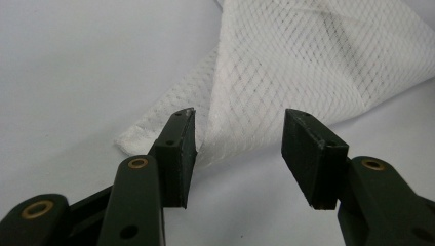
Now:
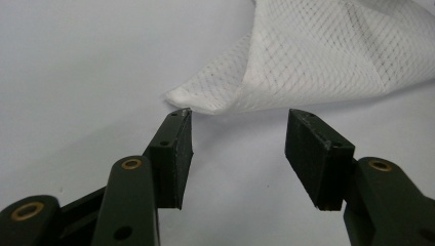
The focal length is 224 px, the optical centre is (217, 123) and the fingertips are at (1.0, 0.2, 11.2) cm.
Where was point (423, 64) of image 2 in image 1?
[403, 75]
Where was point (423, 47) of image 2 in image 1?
[403, 57]
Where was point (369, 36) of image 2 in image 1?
[348, 49]
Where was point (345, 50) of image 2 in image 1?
[322, 68]
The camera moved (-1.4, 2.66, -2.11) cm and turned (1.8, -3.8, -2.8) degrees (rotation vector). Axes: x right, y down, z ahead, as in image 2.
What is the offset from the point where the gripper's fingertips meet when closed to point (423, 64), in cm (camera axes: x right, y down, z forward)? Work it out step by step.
Match in image 1: (403, 75)
Lens distortion: small
With the camera's turn undone = (403, 75) rotated by (-1.8, 3.8, 2.8) degrees = (431, 90)
Shift in y = 90 - 64 = 26 px
Pixels from centre = 90 - 123 = -33 px
Depth = (focal length · move down - pixels from centre · move ahead) / shift = (224 · 2.66 - (-33) · (-2.11)) / 26 = (595.84 - 69.63) / 26 = 526.21 / 26 = 20.2 cm
Right of the camera ≈ 18.8 cm
Down from the camera ≈ -5.4 cm
From the fingertips = (right, down, depth) - fingertips = (18.8, -5.4, 20.2) - (1.0, 0.2, 11.2) = (17.8, -5.6, 9.0) cm
Between the fingers? no
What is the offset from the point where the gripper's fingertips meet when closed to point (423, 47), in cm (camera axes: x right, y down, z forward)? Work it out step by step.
Match in image 1: (403, 57)
Lens distortion: small
With the camera's turn undone = (403, 57) rotated by (-1.8, 3.8, 2.8) degrees = (431, 71)
Shift in y = 71 - 47 = 24 px
Pixels from centre = 71 - 123 = -52 px
Depth = (focal length · move down - pixels from centre · move ahead) / shift = (224 · 2.66 - (-52) · (-2.11)) / 24 = (595.84 - 109.72) / 24 = 486.12 / 24 = 20.3 cm
Right of the camera ≈ 18.9 cm
Down from the camera ≈ -6.9 cm
From the fingertips = (right, down, depth) - fingertips = (18.9, -6.9, 20.3) - (1.0, 0.2, 11.2) = (17.9, -7.1, 9.1) cm
Between the fingers? no
